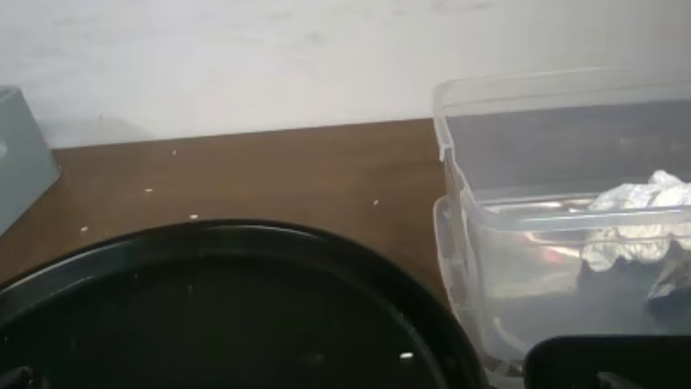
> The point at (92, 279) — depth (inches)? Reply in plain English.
It's about 16.1 inches away.
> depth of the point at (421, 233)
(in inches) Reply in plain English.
Approximately 17.0 inches.
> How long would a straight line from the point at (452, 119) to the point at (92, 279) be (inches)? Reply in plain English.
Around 11.4 inches, point to point.
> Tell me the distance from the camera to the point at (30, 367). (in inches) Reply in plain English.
Somewhere near 13.3 inches.
